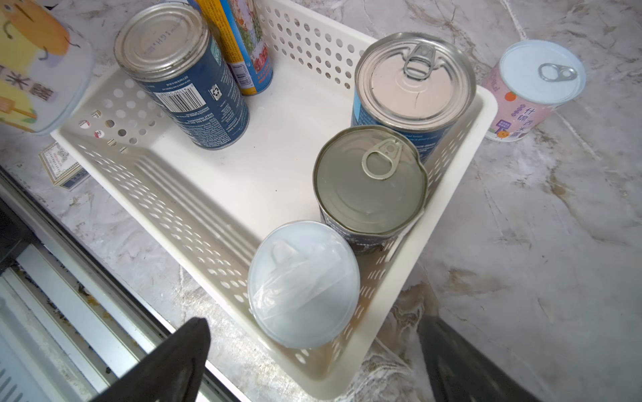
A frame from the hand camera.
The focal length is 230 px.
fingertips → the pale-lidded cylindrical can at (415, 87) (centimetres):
16.5
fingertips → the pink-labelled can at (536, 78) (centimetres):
29.5
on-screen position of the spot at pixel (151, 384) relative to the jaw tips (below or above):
below
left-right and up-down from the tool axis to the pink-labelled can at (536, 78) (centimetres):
right by 21.3, up by 8.8
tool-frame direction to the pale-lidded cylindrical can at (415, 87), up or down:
up
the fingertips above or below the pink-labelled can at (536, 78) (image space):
below
